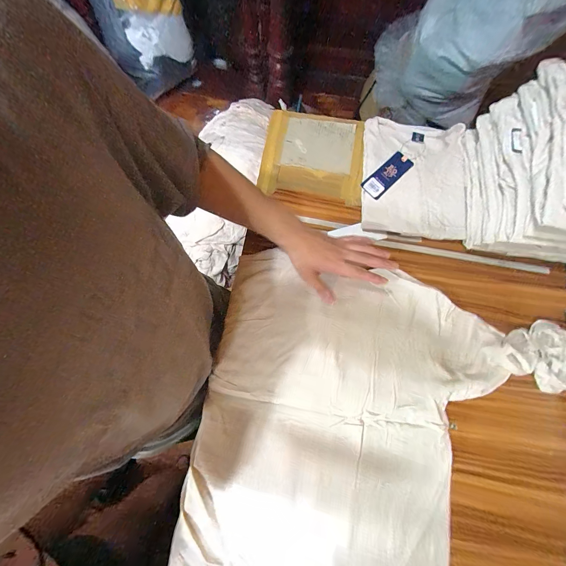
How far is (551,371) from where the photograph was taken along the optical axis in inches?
18.96

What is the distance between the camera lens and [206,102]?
1534 millimetres

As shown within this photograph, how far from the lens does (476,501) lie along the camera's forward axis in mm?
456

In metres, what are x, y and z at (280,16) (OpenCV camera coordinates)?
(-0.011, -1.120, 1.140)

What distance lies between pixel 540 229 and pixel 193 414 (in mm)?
666

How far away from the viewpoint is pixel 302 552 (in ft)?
1.424

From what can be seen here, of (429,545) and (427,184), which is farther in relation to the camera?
(427,184)

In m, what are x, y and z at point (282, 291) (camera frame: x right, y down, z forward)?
(0.000, 0.017, 0.534)

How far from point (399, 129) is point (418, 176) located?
0.387 feet

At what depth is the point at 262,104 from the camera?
1.009 metres

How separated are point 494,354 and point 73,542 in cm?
105.4

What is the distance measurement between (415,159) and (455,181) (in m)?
0.090

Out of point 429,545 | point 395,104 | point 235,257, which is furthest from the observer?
point 395,104

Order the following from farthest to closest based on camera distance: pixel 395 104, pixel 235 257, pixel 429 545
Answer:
pixel 395 104
pixel 235 257
pixel 429 545

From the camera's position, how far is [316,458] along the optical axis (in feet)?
1.548

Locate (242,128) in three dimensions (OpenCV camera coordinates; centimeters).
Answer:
(-13.6, -51.9, 90.9)

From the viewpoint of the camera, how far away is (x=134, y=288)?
0.814 ft

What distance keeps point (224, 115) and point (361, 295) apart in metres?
0.822

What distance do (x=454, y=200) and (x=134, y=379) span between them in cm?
60.8

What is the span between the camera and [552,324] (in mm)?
502

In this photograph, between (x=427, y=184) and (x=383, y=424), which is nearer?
(x=383, y=424)

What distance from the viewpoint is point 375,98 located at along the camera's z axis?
1284 millimetres

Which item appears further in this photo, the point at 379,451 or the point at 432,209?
the point at 432,209
